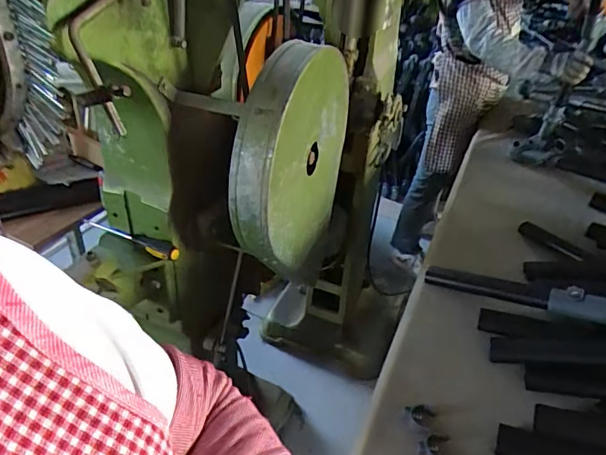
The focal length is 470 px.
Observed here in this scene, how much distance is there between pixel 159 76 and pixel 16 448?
69.3 centimetres

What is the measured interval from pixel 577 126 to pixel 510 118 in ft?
0.81

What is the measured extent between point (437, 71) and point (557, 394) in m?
1.28

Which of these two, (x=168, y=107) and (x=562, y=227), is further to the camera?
(x=562, y=227)

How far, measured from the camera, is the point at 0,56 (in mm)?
454

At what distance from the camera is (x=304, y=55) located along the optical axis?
789 mm

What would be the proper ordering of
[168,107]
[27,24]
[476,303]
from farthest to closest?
[476,303] > [168,107] > [27,24]

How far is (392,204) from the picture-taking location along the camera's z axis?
256.0cm

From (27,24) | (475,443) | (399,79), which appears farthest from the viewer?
(399,79)

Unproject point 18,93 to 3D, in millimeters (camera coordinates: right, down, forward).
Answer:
(-285, -134, 474)

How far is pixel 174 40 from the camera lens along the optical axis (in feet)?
2.58

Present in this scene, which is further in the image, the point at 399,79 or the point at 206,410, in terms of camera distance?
the point at 399,79

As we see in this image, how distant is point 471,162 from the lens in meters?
1.51

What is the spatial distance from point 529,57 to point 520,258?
760mm

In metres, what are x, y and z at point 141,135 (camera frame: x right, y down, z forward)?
(-0.282, -0.161, 0.828)

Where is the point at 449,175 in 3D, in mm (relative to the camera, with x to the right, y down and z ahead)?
(563, -200, 1831)

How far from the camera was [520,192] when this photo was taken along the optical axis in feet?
4.50

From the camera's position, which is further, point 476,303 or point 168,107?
point 476,303

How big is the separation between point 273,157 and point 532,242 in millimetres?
715

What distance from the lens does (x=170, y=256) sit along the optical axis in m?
0.91

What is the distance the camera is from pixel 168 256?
0.91 m

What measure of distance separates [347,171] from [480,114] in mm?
716

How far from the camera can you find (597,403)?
74.9 centimetres
